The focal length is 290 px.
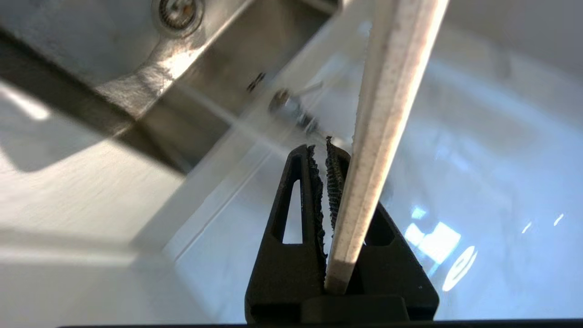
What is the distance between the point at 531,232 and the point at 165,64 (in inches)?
33.60

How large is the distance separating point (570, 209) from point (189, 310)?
77.0 centimetres

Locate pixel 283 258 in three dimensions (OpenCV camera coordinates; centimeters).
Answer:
(-0.2, 2.6, 8.1)

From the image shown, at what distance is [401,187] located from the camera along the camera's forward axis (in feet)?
2.12

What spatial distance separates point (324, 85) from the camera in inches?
29.55

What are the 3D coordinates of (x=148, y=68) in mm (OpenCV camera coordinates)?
(-310, -213, 634)

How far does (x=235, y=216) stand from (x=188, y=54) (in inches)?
15.54

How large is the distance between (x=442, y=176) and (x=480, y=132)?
14.3 centimetres

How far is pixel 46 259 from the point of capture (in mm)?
389

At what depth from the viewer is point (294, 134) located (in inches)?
27.68

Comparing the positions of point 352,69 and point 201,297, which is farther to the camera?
point 352,69

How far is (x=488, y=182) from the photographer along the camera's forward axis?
623mm

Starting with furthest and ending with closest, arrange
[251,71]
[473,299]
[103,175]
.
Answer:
1. [251,71]
2. [473,299]
3. [103,175]

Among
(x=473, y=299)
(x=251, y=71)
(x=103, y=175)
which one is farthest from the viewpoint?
(x=251, y=71)

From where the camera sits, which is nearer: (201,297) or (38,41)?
(38,41)

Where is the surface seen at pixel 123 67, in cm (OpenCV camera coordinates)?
(-34.3, -20.2, 59.3)

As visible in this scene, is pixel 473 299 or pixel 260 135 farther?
pixel 260 135

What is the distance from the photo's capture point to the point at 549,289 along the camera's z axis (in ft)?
1.78

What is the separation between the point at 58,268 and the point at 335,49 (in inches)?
28.14

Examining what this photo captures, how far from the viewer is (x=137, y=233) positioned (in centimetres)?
57.8

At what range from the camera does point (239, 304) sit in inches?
23.52

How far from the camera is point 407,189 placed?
64.4 centimetres

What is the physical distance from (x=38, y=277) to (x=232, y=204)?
0.37m
